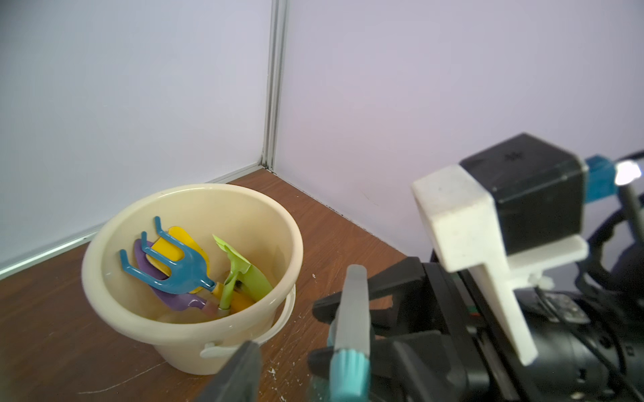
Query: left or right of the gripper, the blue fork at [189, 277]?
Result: Left
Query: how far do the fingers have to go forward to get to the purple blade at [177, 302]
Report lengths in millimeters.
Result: 148 millimeters
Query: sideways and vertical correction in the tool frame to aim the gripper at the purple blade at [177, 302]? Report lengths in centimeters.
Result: 18.2 centimeters to the left, 13.2 centimeters down
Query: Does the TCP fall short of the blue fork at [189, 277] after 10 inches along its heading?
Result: No
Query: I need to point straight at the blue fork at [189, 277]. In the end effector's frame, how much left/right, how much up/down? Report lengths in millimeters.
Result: 174 millimeters to the left, 112 millimeters down
